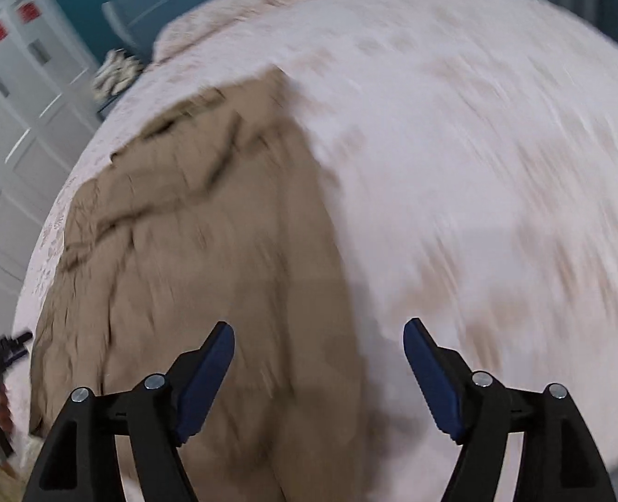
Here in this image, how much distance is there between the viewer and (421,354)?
0.301 ft

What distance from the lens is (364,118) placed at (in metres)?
0.275

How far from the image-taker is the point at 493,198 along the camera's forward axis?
179 millimetres

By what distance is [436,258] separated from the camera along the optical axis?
175mm

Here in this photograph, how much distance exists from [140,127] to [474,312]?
0.742m

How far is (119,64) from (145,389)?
206.8 centimetres

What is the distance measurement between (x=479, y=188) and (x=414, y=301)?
10.5 cm

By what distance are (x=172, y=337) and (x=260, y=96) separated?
0.985 ft

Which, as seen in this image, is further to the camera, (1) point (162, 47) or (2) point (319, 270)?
(1) point (162, 47)

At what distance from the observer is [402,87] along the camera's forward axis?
0.943 ft

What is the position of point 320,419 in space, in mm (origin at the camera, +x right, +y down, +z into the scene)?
(5, 88, 131)

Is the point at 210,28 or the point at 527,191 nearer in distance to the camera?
the point at 527,191

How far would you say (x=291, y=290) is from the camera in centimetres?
17.2

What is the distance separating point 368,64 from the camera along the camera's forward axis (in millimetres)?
342

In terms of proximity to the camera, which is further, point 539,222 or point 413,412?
point 539,222

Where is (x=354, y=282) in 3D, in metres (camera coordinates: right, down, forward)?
(0.030, 0.021, 0.188)

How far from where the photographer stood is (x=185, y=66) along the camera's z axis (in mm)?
769

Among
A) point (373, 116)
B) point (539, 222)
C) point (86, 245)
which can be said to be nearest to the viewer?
point (539, 222)

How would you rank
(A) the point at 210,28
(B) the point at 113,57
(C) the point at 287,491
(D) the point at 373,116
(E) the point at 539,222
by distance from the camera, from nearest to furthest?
(C) the point at 287,491, (E) the point at 539,222, (D) the point at 373,116, (A) the point at 210,28, (B) the point at 113,57

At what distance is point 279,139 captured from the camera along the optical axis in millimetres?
266

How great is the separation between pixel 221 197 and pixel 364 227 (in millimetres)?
130

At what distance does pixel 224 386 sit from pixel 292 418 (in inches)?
1.76

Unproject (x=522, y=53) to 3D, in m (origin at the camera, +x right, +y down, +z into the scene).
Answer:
(0.328, -0.306, 0.266)
